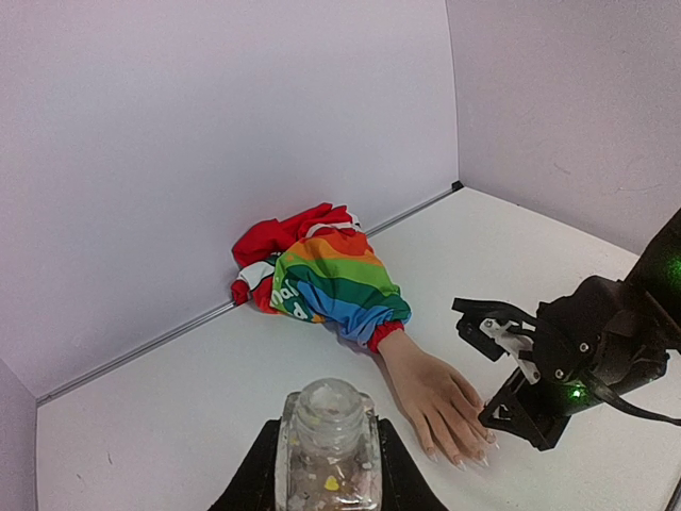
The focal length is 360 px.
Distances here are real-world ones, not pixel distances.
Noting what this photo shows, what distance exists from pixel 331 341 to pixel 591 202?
614mm

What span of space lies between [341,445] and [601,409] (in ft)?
1.489

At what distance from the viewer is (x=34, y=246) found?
0.449 m

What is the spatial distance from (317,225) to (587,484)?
58.6cm

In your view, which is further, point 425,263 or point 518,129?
point 518,129

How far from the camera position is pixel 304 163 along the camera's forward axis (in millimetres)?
680

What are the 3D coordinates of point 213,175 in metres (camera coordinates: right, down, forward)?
(-0.201, -0.126, 0.588)

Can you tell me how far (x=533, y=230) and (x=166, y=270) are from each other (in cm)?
73.4

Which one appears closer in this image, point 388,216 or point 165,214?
point 165,214

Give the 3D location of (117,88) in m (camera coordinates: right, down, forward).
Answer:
(-0.322, -0.241, 0.444)

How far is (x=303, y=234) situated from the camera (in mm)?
669

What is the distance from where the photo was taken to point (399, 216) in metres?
0.858

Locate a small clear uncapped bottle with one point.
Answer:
(329, 416)

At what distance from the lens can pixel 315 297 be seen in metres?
0.567

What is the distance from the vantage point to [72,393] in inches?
20.01

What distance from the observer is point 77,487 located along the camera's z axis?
0.352 m

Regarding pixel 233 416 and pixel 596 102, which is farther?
pixel 596 102

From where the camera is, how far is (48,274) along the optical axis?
0.477 metres
